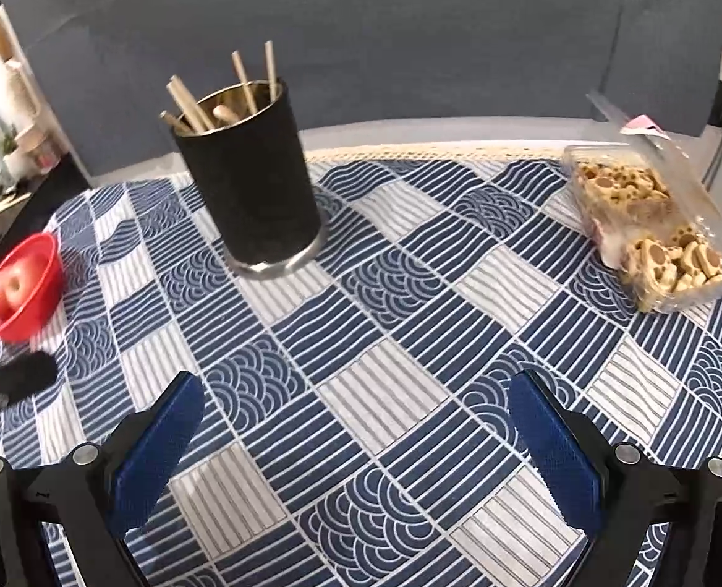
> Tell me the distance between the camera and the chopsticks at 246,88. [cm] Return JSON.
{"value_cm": 30.0}
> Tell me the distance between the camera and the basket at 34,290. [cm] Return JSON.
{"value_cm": 33.1}
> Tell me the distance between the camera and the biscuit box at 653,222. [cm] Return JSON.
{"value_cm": 28.6}
